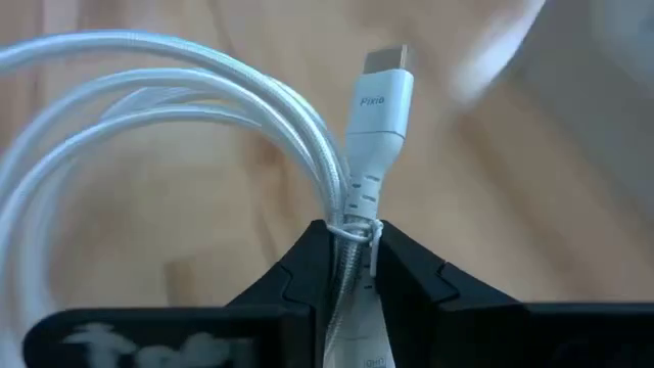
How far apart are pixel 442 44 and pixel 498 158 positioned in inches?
3.48

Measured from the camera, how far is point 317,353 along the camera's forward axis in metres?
0.063

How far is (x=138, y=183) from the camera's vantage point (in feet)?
0.514

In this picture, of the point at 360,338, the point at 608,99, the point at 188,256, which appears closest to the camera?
the point at 360,338

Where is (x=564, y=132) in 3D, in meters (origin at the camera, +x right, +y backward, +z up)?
(0.135, -0.185, 0.029)

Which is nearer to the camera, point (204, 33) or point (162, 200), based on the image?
point (162, 200)

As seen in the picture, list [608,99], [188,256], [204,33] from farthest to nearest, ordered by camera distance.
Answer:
[204,33]
[608,99]
[188,256]

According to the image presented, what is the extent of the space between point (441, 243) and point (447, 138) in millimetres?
62

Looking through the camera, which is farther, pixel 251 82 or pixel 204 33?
pixel 204 33

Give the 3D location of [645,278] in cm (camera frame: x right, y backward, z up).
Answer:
(15.3, -15.8, -4.5)

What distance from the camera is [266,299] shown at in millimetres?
61

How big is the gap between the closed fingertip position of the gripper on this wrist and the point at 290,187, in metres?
0.063

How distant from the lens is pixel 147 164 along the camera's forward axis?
162 mm

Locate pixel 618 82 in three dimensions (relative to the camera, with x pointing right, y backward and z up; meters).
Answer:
(0.152, -0.170, 0.052)

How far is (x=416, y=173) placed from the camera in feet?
0.568

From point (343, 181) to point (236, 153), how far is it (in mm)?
86

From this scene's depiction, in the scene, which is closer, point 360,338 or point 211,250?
point 360,338

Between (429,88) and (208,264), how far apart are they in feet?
0.514

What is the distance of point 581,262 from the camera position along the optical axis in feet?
0.521

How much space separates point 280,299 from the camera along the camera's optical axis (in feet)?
0.199

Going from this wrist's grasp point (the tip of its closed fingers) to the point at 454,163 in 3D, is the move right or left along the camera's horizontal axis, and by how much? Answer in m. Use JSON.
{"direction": "right", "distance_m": 0.059}

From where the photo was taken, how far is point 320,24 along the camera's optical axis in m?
0.217

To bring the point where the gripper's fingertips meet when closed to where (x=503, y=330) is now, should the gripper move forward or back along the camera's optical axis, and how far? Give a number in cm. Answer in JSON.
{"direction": "back", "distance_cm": 6.5}

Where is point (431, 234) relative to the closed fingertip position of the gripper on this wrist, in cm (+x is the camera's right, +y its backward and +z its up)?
(4.0, -5.0, -0.6)

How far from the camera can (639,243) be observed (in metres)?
0.165

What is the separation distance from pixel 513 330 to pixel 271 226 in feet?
0.399

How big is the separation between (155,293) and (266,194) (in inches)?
2.46
